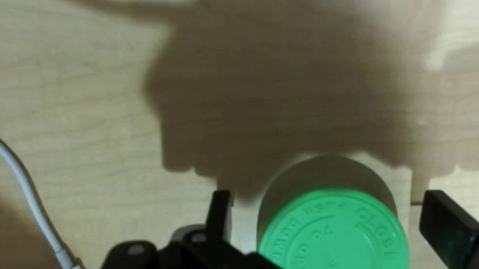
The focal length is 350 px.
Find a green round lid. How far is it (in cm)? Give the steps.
Pixel: (333, 237)
Edge pixels: (261, 238), (403, 231)
Size in pixels = √((403 - 261)² + (238 - 231)²) = 142 px
Physical size ≈ 6.4 cm
Distance = focal length × physical size / size in pixels = 350 × 6.4 / 142 = 15.8 cm
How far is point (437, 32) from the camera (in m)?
0.165
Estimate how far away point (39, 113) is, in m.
0.166
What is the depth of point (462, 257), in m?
0.129
